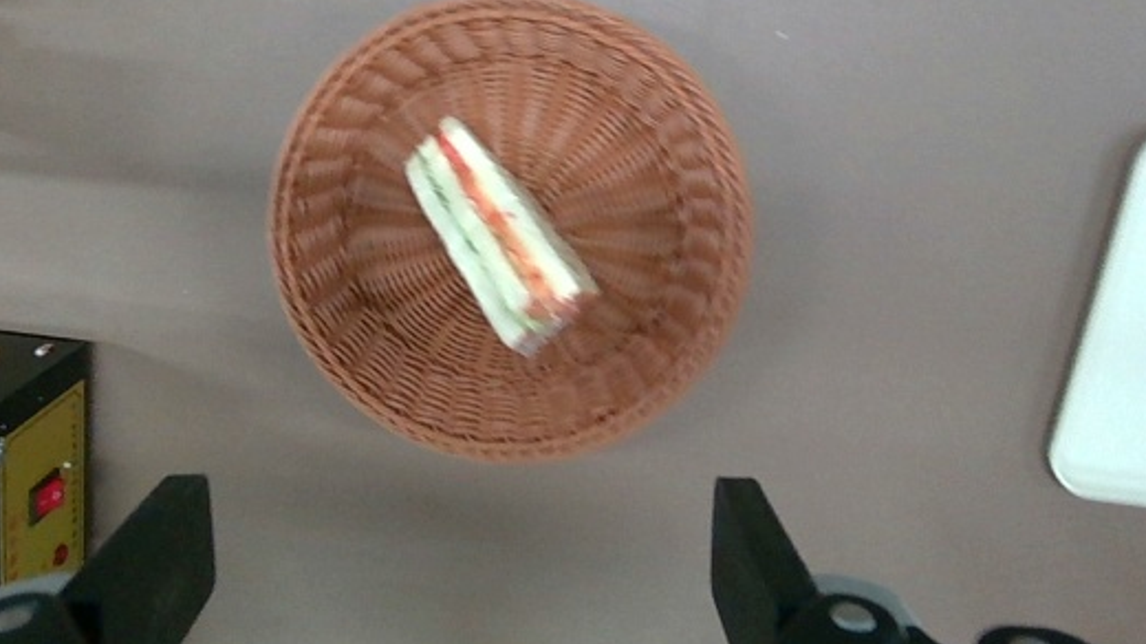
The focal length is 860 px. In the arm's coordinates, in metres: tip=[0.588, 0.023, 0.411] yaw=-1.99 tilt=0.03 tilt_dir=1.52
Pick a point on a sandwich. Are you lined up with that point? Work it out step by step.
Sandwich: at (499, 239)
Where the gripper would land: (523, 209)
Offset right in the image ≈ -0.014 m
Offset up in the image ≈ -0.016 m
Image right, in the arm's axes = (cos(yaw), sin(yaw)) = (cos(-1.99), sin(-1.99)) = (-0.407, -0.913)
Image up, in the arm's axes = (-sin(yaw), cos(yaw)) = (0.913, -0.407)
Move = offset right * image right + offset up * image up = -0.014 * (-0.407, -0.913) + (-0.016) * (0.913, -0.407) = (-0.009, 0.019) m
Goal = tip + move = (0.588, 0.023) + (-0.009, 0.019) = (0.579, 0.042) m
Distance to move = sqrt((-0.009)^2 + 0.019^2) = 0.021 m
Lined up (within 0.02 m)? 0.021 >= 0.02, so no
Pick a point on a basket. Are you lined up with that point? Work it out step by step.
Basket: at (353, 340)
Where the gripper would land: (523, 209)
Offset right in the image ≈ -0.114 m
Offset up in the image ≈ -0.096 m
Image right, in the arm's axes = (cos(yaw), sin(yaw)) = (cos(-1.99), sin(-1.99)) = (-0.407, -0.913)
Image up, in the arm's axes = (-sin(yaw), cos(yaw)) = (0.913, -0.407)
Move = offset right * image right + offset up * image up = -0.114 * (-0.407, -0.913) + (-0.096) * (0.913, -0.407) = (-0.041, 0.143) m
Goal = tip + move = (0.588, 0.023) + (-0.041, 0.143) = (0.547, 0.166) m
Distance to move = sqrt((-0.041)^2 + 0.143^2) = 0.149 m
Lined up (within 0.02 m)? 0.149 >= 0.02, so no
